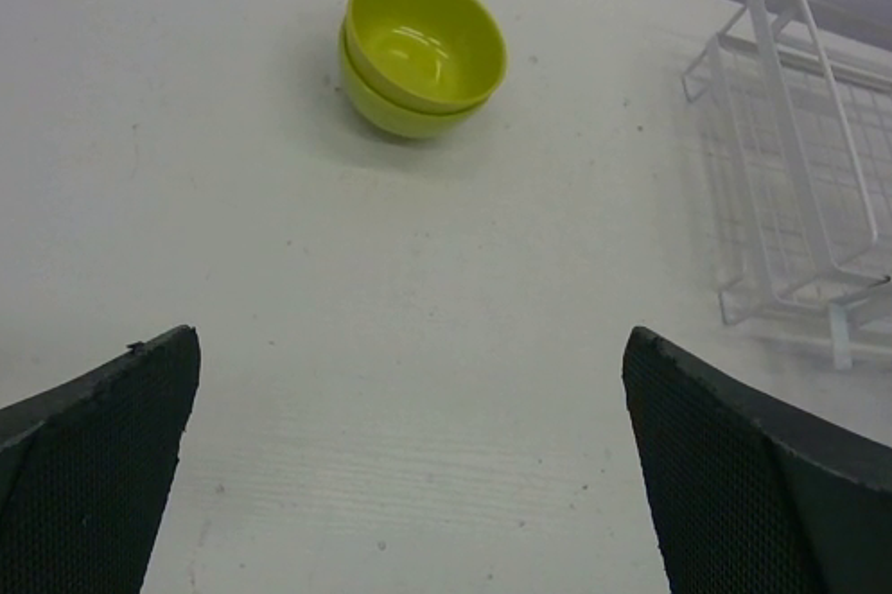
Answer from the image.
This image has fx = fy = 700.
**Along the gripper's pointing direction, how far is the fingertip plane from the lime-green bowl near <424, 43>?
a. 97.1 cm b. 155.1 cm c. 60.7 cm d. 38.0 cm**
d.

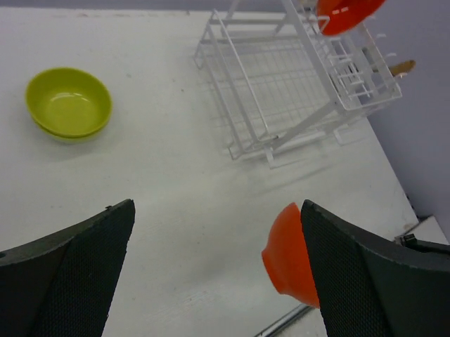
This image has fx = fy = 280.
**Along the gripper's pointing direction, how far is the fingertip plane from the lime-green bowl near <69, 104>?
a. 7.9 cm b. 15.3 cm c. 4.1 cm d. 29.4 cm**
d.

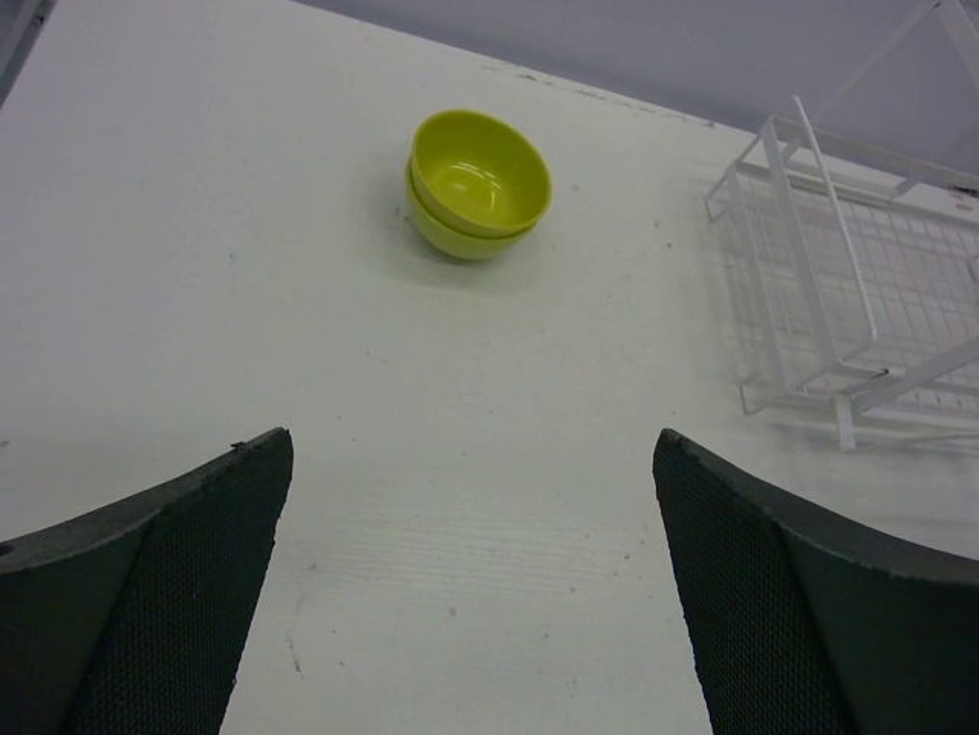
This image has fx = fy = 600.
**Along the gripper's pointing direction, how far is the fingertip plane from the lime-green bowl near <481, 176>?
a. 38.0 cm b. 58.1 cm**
a.

